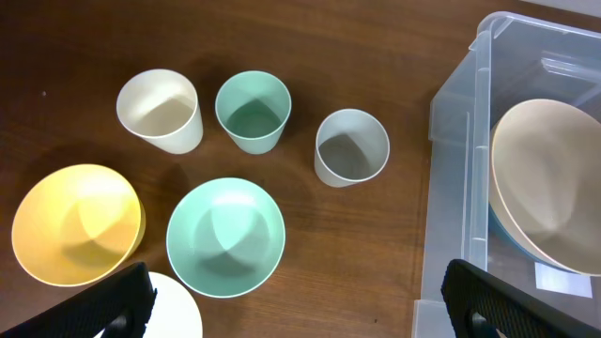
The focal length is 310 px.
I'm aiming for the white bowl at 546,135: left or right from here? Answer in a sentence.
For the white bowl at 546,135, it's right.
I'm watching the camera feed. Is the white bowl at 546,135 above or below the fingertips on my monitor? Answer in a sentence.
The white bowl at 546,135 appears above the fingertips in the image.
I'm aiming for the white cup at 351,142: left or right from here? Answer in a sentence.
For the white cup at 351,142, it's right.
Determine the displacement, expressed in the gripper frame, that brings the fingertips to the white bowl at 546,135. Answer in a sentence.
In the end effector's own frame, reaching the white bowl at 546,135 takes a move of 0.313 m to the right, 0.059 m down and 0.296 m forward.
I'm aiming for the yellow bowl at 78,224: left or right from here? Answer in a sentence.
For the yellow bowl at 78,224, it's left.
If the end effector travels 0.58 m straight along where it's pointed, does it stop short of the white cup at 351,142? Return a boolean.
false
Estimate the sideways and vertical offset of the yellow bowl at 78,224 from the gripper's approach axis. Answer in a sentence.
Shift 0.252 m to the left and 0.134 m down.
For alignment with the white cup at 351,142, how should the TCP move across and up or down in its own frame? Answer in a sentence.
The alignment correction needed for the white cup at 351,142 in the gripper frame is 0.062 m to the right and 0.063 m down.
